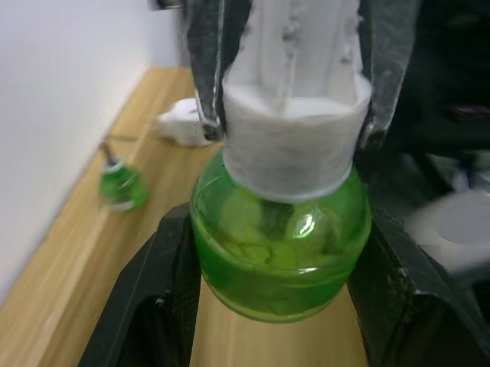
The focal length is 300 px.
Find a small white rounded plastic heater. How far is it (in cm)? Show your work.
Position in the image: (181, 123)
Opposite edges: (172, 105), (186, 146)
Apparent size = √((186 - 172)² + (146 - 105)²) = 43 px
Actual size ≈ 5.1 cm
Distance = focal length · actual size / apparent size = 300 · 5.1 / 43 = 35.6 cm
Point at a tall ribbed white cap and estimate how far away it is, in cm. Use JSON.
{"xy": [295, 145], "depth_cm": 5.1}
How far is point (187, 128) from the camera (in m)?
0.35
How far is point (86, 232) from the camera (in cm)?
28.9
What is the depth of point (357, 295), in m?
0.08
